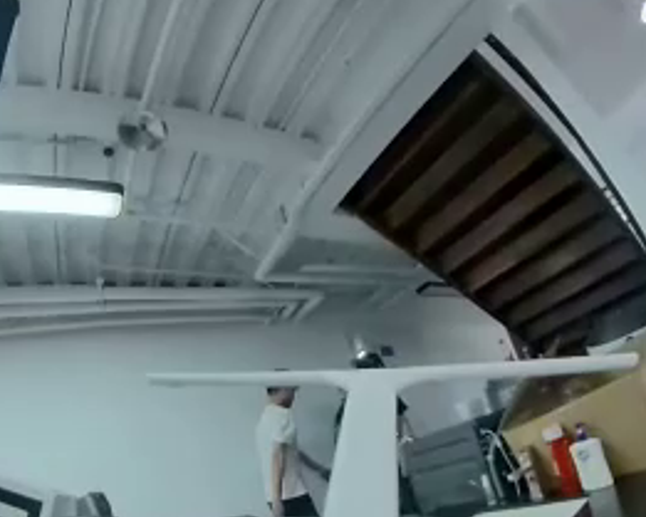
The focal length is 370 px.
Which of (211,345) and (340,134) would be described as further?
(211,345)

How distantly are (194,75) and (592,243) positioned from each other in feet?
8.502

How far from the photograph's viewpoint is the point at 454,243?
2.670 metres

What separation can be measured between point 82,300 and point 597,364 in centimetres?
277.8

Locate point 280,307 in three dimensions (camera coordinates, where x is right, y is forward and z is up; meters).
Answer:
(-0.373, 3.269, -0.429)

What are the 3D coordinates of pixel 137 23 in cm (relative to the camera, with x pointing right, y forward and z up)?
(-77.1, 142.5, 100.0)

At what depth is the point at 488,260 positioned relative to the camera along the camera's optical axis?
2661mm

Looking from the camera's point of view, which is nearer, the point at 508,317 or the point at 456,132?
the point at 456,132

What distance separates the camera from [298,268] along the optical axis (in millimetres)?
2937

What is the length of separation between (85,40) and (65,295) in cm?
159.1

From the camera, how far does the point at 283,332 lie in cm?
335.8

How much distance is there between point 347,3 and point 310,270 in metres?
1.830

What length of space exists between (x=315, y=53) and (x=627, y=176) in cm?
144.8

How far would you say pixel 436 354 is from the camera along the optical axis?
4.056 meters

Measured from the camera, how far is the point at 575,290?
2.470 m

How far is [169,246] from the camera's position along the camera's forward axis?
8.757ft

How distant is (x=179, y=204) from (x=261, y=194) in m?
0.525

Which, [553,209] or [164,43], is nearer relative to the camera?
[164,43]

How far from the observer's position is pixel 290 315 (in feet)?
11.172

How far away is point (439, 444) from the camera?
1.573 metres

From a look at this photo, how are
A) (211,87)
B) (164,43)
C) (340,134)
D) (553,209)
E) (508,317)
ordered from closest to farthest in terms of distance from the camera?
(164,43) < (211,87) < (340,134) < (553,209) < (508,317)

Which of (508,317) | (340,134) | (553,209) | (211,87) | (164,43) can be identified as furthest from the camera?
(508,317)

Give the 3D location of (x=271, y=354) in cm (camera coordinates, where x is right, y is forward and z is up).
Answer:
(-46.0, 316.0, -82.7)
